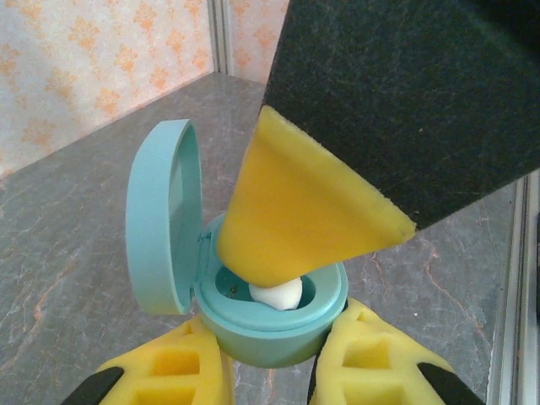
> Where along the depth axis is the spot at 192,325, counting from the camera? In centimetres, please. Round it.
8 cm, roughly.
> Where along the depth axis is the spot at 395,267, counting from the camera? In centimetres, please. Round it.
41 cm, roughly.
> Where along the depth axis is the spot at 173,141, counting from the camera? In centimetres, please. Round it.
8 cm, roughly.
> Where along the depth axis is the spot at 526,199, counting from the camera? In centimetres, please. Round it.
50 cm, roughly.
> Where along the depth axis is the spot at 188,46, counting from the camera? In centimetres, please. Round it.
79 cm, roughly.
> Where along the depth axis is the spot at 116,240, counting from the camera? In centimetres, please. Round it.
43 cm, roughly.
